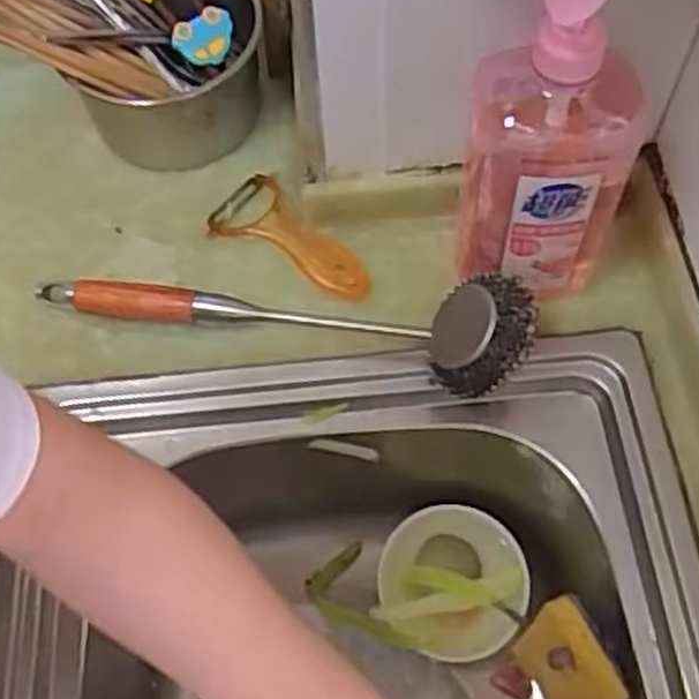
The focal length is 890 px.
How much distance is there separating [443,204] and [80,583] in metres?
0.37

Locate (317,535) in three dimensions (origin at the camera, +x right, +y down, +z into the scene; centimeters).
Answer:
(-2.7, 15.7, 76.7)

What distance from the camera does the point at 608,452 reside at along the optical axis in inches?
23.88

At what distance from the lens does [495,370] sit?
1.805 ft

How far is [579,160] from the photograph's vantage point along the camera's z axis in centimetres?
48.2

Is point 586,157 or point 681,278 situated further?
point 681,278

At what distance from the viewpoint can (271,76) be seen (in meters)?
0.72

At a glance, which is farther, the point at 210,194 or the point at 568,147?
the point at 210,194

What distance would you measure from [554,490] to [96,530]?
1.307 ft

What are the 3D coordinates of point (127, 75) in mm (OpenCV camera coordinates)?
(-165, -204, 656)

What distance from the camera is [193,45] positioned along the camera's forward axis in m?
0.66

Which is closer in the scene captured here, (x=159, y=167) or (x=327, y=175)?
(x=327, y=175)

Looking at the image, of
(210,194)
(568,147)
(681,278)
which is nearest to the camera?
(568,147)

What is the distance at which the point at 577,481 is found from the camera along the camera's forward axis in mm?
594

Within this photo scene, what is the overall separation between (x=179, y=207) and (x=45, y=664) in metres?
0.32

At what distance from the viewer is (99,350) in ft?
2.07

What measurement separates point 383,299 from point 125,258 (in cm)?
20.3

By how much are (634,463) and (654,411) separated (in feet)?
0.12

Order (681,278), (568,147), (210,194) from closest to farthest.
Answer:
(568,147)
(681,278)
(210,194)

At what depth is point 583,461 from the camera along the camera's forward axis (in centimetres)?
60.8

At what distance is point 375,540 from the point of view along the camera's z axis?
754 millimetres

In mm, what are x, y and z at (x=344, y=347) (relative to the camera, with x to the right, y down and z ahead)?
(-3, -2, 610)

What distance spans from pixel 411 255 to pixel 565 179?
0.17 meters
